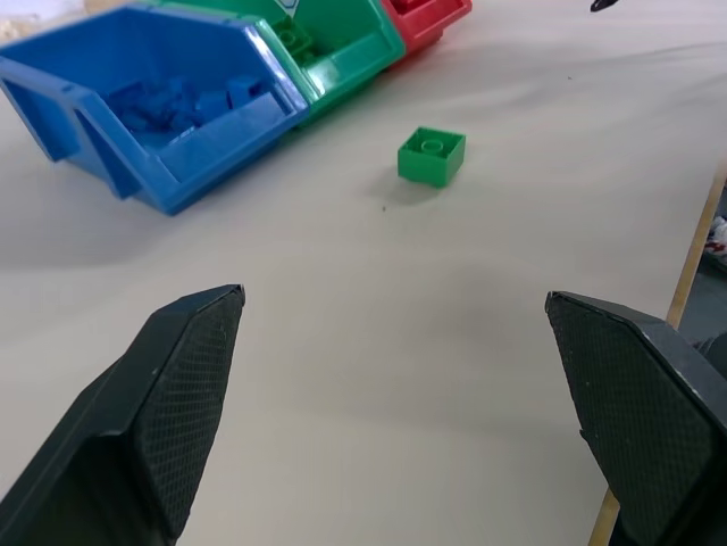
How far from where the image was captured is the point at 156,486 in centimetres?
6.1

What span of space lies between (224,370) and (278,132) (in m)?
0.21

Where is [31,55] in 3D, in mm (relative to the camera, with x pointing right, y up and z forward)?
(-220, 146, 294)

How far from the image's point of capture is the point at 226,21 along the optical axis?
0.895 feet

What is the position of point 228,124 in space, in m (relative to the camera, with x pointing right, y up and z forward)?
(-0.076, 0.086, 0.255)

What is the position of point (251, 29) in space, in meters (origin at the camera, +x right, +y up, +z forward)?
(-0.067, 0.149, 0.268)

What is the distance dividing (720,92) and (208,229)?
0.36m

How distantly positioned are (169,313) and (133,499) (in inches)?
1.14

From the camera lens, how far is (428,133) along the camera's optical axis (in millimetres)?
269

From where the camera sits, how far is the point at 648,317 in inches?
3.07

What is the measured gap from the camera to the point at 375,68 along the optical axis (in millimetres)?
328

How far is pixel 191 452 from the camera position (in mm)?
71

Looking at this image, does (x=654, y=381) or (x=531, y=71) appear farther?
(x=531, y=71)

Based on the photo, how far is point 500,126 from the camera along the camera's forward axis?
30.4 cm

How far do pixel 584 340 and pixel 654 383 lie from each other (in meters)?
0.02

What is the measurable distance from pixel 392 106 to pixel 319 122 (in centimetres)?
5.7

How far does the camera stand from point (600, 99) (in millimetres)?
320

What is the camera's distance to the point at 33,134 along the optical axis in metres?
0.29

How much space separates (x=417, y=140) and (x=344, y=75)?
8.2cm

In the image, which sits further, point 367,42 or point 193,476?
point 367,42

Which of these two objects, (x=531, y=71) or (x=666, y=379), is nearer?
(x=666, y=379)

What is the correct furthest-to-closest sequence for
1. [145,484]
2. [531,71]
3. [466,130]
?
[531,71], [466,130], [145,484]

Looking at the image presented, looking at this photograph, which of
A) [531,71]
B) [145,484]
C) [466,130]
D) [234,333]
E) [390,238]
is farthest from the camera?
[531,71]
